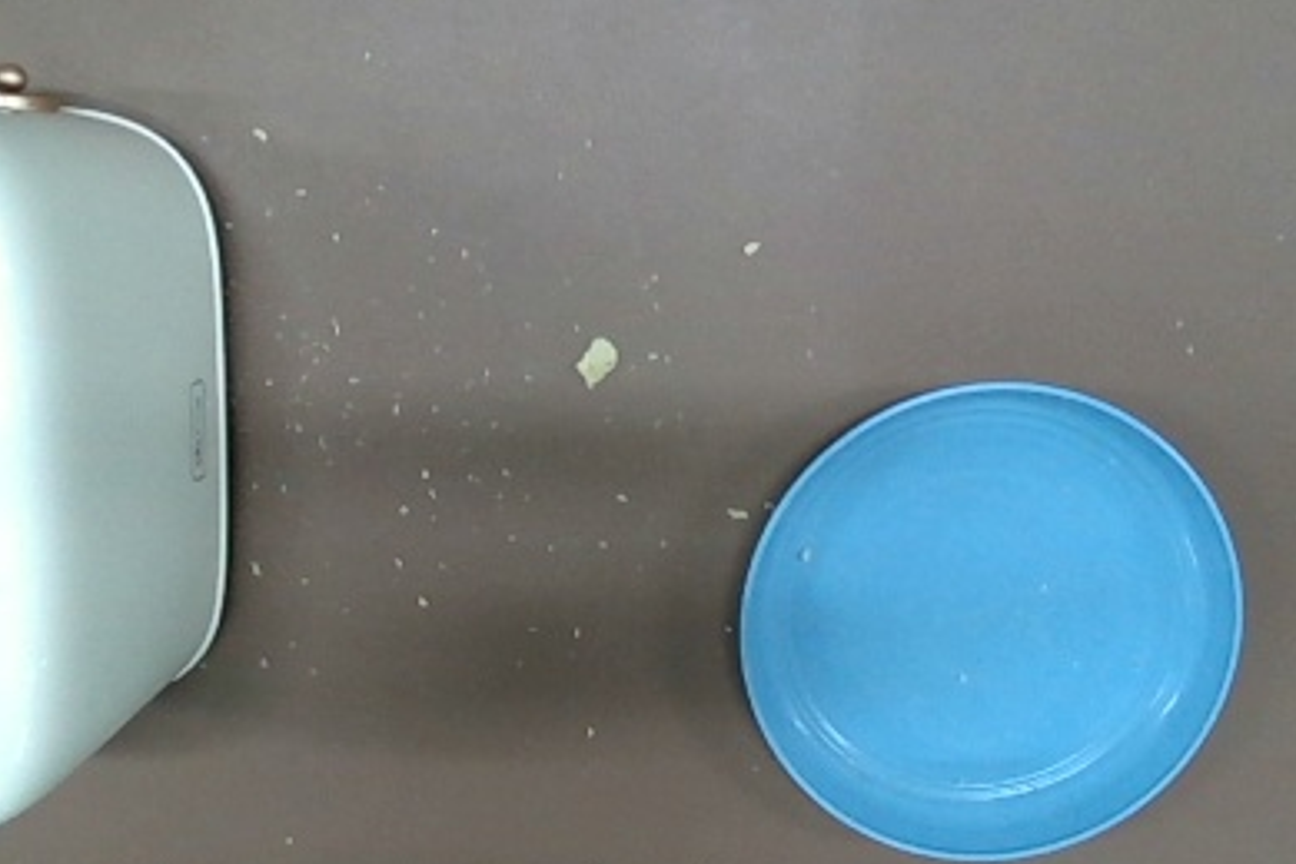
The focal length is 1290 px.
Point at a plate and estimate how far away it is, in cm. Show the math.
Location: (998, 593)
Edge pixels: (742, 621), (1241, 621)
Span in pixels = 1241 − 742 = 499 px
Physical span ≈ 19.8 cm
Distance = focal length × physical span ÷ span in pixels = 1290 × 19.8 ÷ 499 = 51.2 cm
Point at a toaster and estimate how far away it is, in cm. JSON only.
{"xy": [1, 234], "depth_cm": 35.5}
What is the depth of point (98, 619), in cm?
40.5
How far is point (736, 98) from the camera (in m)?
0.497
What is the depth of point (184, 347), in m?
0.467
